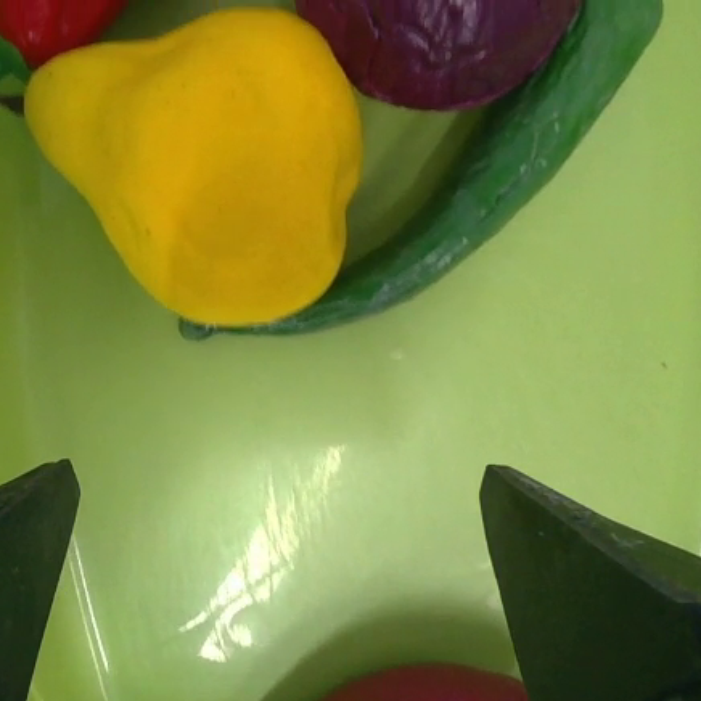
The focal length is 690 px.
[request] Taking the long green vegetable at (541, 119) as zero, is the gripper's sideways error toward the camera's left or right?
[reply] left
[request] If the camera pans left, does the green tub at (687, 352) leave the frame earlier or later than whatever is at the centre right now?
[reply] earlier
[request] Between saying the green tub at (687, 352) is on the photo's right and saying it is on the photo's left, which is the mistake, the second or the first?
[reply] the second
